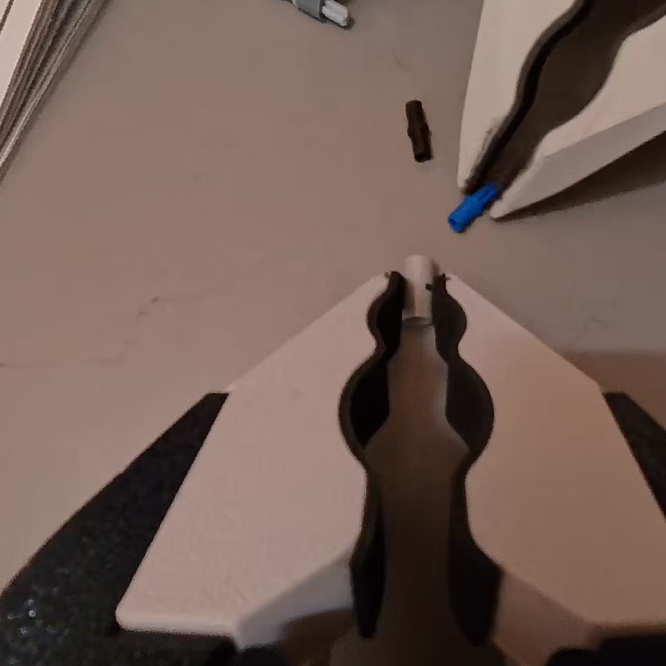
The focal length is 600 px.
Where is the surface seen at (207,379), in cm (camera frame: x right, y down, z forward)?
(-2.9, 1.2, 15.4)

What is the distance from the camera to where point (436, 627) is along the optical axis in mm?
131

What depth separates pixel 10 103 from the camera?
0.174 m

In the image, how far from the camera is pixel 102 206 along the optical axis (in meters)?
0.171

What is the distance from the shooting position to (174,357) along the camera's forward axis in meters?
0.156

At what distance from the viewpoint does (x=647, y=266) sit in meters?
0.145

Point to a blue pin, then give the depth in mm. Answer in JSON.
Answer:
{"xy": [472, 208], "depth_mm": 151}

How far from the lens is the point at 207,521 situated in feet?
0.256

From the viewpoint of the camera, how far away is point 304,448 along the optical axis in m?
0.088

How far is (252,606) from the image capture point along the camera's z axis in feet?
0.219

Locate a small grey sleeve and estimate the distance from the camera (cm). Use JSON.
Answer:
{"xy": [418, 283], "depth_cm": 15.0}

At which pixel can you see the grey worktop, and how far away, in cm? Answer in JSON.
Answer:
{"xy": [173, 325], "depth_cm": 15.9}

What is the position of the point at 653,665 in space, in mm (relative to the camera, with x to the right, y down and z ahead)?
(33, 34, 56)

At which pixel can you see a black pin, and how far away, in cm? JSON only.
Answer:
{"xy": [418, 134], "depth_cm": 15.9}
